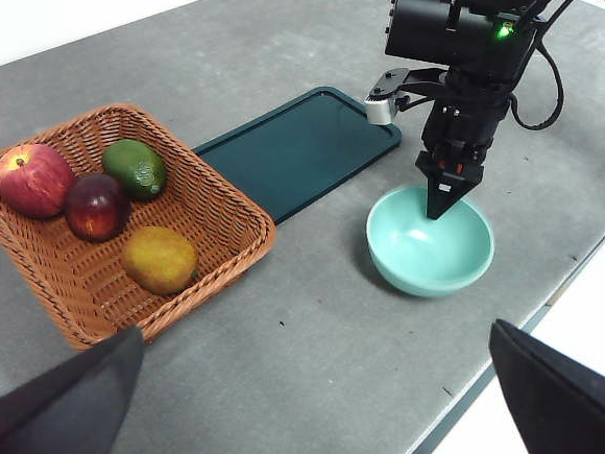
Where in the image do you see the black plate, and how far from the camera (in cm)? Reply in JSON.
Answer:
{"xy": [290, 153], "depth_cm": 60.4}

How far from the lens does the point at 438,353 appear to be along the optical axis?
0.427m

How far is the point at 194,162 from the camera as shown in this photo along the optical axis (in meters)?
0.505

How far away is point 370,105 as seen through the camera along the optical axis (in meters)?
0.421

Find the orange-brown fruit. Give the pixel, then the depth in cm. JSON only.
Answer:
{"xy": [161, 259], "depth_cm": 43.1}

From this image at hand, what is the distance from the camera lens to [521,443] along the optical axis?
0.380 metres

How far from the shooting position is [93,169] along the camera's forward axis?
57.4 centimetres

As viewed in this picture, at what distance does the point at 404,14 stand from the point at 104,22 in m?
0.633

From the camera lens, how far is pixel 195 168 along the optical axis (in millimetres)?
501

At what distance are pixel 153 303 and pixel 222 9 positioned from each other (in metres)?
0.626

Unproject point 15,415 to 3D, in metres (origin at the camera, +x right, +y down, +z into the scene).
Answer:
(-0.049, 0.032, 0.083)

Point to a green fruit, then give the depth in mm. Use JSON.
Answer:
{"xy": [137, 168], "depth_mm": 503}

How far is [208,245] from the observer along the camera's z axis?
0.499 m

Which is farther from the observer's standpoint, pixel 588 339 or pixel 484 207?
pixel 484 207

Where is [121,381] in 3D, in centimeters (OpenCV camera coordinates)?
(-4.2, 3.6, 11.2)

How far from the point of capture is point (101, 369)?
0.340 ft

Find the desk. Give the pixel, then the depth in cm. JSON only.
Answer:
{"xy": [321, 357], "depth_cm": 42.5}

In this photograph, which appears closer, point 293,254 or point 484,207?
point 293,254

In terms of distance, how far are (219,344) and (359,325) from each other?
130mm

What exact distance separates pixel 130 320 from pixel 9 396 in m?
0.372

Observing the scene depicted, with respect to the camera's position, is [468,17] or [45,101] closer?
[468,17]

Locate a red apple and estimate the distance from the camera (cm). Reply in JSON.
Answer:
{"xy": [31, 177], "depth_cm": 47.2}

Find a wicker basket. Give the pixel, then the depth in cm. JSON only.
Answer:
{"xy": [222, 216], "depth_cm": 48.7}
